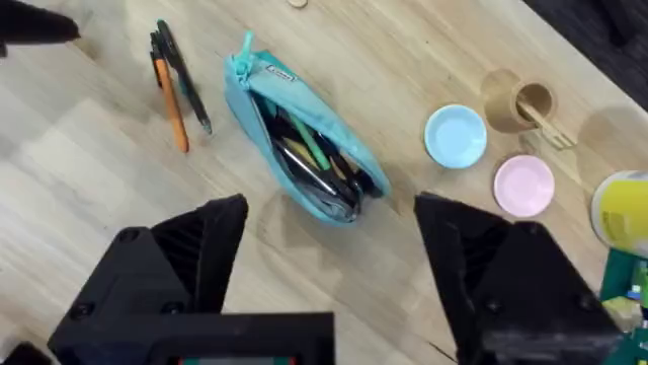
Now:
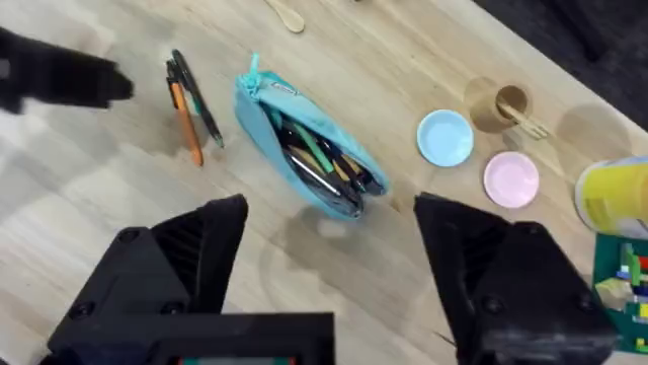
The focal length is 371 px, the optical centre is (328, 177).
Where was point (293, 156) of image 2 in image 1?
[286, 149]
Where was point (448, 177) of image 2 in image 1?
[455, 180]
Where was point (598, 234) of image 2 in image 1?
[611, 249]
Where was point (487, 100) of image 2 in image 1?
[506, 97]
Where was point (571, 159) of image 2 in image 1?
[591, 167]
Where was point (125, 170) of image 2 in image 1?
[103, 153]
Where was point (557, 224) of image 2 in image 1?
[568, 235]
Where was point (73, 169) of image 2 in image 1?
[47, 149]
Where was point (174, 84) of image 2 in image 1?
[159, 60]
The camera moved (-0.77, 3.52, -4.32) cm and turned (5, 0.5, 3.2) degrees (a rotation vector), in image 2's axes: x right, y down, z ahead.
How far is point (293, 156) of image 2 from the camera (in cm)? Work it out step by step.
Same point in image 1: (286, 149)
Lens distortion: small
Without the rotation = (286, 149) rotated by (-5, -0.5, -3.2) degrees = (282, 184)
Disparity in y = 184 − 156 = 28 px
Pixels from centre = 184 − 177 = 7 px
Depth = (focal length × move down − pixels from centre × move ahead) ÷ disparity = (371 × 3.52 − 7 × (-4.32)) ÷ 28 = (1305.92 − (-30.24)) ÷ 28 = 1336.16 ÷ 28 = 47.7 cm
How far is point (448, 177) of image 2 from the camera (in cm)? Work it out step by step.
Same point in image 1: (455, 180)
Lens distortion: small
Without the rotation = (455, 180) rotated by (-5, -0.5, -3.2) degrees = (453, 205)
Disparity in y = 205 − 177 = 28 px
Pixels from centre = 205 − 177 = 28 px
Depth = (focal length × move down − pixels from centre × move ahead) ÷ disparity = (371 × 3.52 − 28 × (-4.32)) ÷ 28 = (1305.92 − (-120.96)) ÷ 28 = 1426.88 ÷ 28 = 51.0 cm
